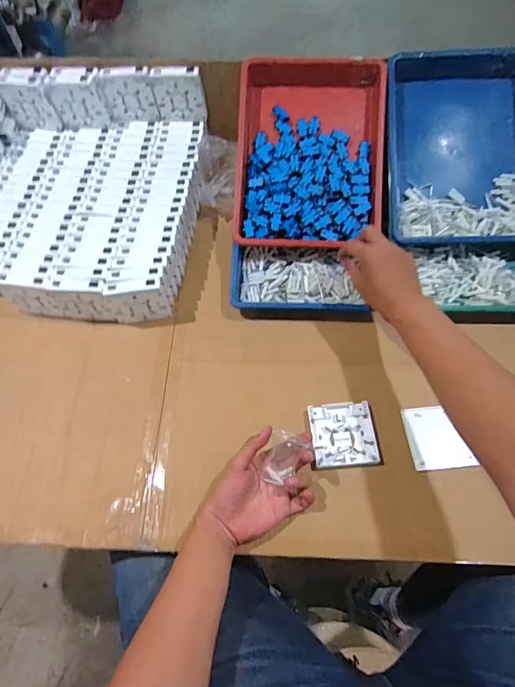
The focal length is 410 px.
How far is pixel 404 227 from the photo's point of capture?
26.25 inches

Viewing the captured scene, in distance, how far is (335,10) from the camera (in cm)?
217.2

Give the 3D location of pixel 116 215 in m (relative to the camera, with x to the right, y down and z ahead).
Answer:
(-0.235, -0.213, 0.688)

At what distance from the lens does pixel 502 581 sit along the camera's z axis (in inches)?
21.23

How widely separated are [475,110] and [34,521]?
36.20 inches

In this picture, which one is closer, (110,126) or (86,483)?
(86,483)

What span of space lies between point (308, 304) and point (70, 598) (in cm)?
107.4

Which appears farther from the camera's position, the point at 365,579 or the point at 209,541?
the point at 365,579

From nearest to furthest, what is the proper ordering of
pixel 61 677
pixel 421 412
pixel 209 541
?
1. pixel 209 541
2. pixel 421 412
3. pixel 61 677

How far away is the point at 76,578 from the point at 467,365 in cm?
120.2

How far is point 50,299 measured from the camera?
65.7 cm

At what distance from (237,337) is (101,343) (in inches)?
9.18

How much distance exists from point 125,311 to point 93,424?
0.180 m

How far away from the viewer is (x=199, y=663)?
39.7 centimetres

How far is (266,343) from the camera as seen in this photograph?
2.117ft

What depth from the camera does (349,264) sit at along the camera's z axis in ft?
2.035

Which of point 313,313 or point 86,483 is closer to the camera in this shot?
point 86,483

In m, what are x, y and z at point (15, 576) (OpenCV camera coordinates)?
(-0.675, 0.653, 1.156)

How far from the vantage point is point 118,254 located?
0.651m

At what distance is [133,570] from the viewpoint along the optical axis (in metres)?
0.548

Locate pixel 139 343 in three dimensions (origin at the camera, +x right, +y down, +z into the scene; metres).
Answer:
(-0.193, 0.001, 0.680)

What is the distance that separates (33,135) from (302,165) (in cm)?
52.2

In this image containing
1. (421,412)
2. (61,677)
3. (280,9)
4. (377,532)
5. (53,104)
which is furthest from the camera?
(280,9)
